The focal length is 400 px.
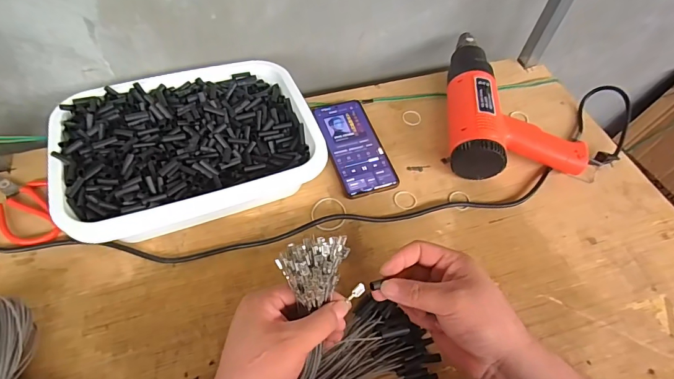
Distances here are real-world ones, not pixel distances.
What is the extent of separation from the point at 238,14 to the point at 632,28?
886 millimetres

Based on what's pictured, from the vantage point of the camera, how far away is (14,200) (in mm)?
491

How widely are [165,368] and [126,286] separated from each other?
0.347 feet

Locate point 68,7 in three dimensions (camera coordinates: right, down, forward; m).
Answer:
(-0.323, -0.220, 0.477)

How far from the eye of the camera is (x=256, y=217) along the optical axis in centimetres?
50.5

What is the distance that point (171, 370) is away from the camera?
1.314 feet

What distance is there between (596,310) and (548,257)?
2.97 inches

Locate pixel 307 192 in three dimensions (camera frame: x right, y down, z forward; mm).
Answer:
(-39, 5, 529)

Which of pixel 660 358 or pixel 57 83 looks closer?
pixel 660 358

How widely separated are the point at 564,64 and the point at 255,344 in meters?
0.956

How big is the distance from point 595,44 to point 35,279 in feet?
3.669

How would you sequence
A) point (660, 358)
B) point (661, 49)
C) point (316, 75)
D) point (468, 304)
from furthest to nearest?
point (661, 49) → point (316, 75) → point (660, 358) → point (468, 304)

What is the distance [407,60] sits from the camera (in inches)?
29.03

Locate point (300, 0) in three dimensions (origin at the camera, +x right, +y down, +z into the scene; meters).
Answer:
(-0.052, -0.274, 0.574)

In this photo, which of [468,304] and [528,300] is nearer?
[468,304]

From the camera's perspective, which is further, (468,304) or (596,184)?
(596,184)

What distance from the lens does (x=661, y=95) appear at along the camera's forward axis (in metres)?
1.168

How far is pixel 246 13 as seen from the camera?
0.558 m

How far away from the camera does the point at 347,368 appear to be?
0.404m

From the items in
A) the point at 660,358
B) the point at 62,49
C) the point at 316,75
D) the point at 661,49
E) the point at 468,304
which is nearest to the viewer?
the point at 468,304

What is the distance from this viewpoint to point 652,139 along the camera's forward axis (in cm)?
116.8

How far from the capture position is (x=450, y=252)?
0.381m

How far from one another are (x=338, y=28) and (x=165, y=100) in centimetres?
29.1
